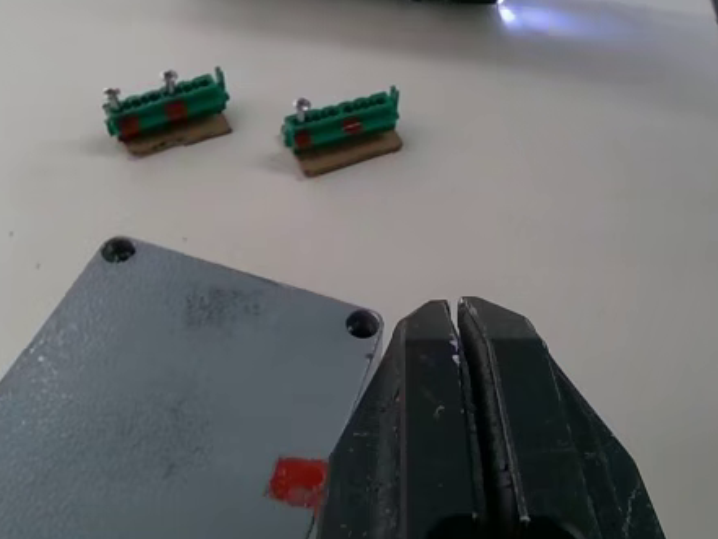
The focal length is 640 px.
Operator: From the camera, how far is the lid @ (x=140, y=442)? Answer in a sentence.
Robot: From where the picture was taken, the lid @ (x=140, y=442) is about 12.9 centimeters away.
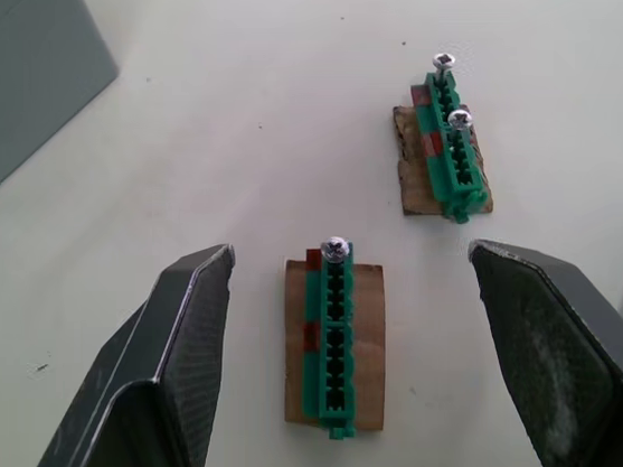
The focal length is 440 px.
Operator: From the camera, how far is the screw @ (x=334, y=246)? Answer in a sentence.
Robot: From where the picture was taken, the screw @ (x=334, y=246) is about 11.9 centimeters away.
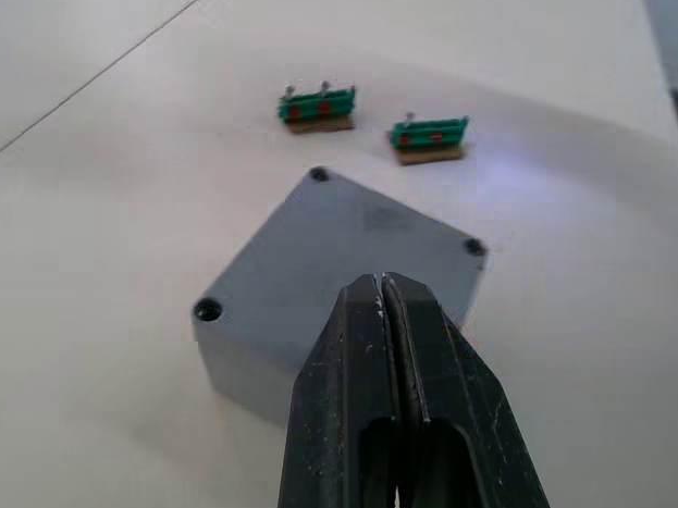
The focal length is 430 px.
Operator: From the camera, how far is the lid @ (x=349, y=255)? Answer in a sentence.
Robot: From where the picture was taken, the lid @ (x=349, y=255) is about 14.4 centimeters away.
